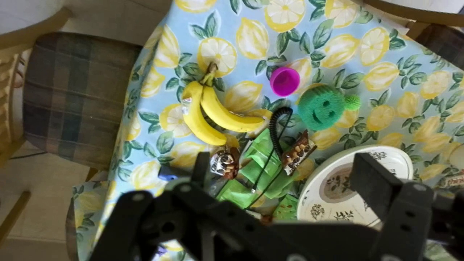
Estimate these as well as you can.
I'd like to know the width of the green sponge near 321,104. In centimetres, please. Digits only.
9
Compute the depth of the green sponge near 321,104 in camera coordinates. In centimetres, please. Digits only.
56
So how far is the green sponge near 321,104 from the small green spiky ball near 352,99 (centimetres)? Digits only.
9
